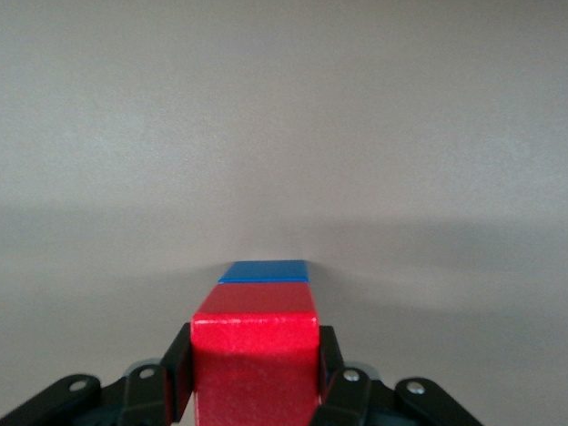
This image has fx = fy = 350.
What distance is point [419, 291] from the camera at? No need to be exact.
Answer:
23 cm
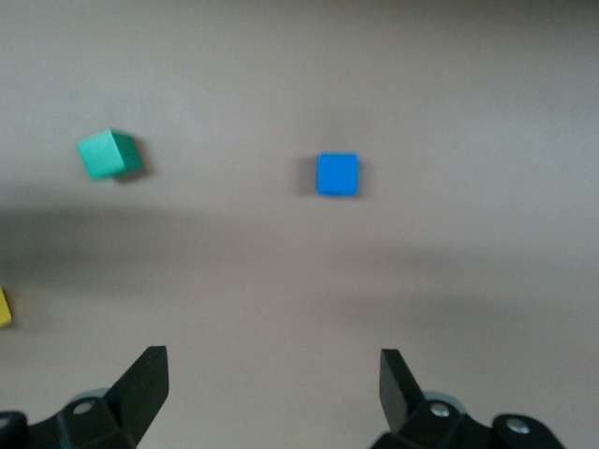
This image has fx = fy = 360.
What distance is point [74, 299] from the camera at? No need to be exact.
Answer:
52 cm
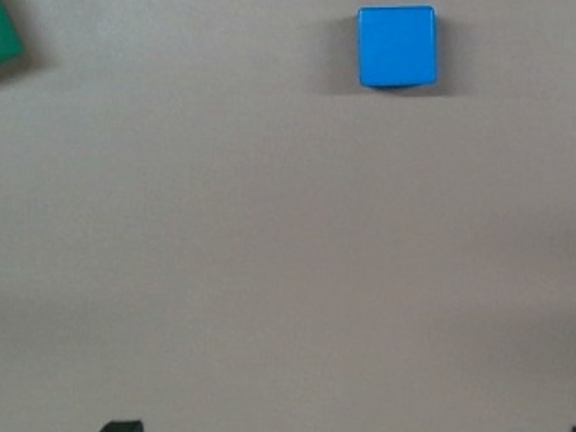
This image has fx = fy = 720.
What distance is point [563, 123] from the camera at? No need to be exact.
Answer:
49 cm
